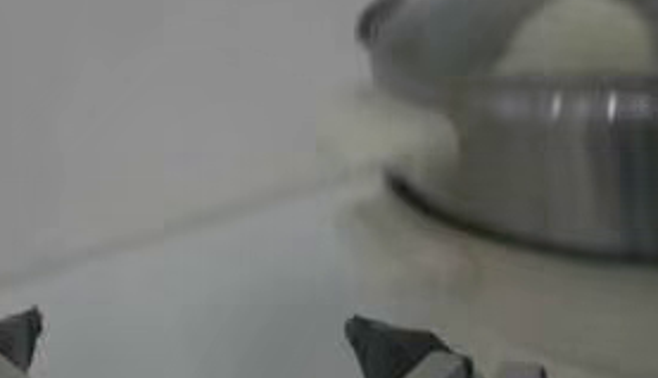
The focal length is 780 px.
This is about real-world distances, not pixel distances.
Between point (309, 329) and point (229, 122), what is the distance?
26.1 centimetres

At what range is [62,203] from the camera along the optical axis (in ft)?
2.325

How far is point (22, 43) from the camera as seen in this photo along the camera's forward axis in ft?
2.103

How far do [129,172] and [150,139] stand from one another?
0.039 m

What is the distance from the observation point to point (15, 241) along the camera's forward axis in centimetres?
69.2

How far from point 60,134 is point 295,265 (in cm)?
25.8

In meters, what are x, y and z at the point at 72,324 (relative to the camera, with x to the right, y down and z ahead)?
(-0.189, 0.101, 0.559)

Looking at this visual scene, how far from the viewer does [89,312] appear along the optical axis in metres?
0.573

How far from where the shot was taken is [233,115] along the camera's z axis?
0.719m

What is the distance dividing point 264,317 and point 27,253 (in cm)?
26.0

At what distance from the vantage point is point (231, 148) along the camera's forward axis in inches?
28.78

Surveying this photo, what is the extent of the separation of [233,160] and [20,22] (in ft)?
0.766

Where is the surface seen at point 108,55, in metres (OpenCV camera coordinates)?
(-0.195, -0.117, 0.665)

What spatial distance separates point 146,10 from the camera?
658mm

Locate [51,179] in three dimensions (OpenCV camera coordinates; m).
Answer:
(-0.258, -0.008, 0.697)

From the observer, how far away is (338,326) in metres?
0.518

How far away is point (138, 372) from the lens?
500 millimetres
